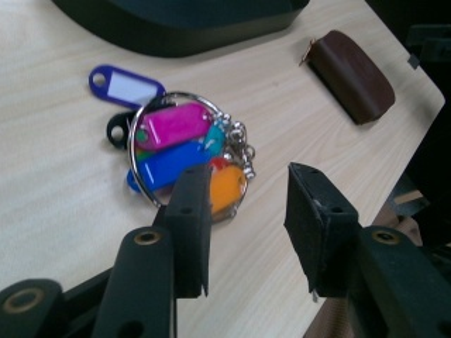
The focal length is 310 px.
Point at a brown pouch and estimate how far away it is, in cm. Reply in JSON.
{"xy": [350, 73], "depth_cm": 30.8}
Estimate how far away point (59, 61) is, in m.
0.182
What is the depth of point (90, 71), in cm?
19.0
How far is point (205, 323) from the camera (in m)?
0.158
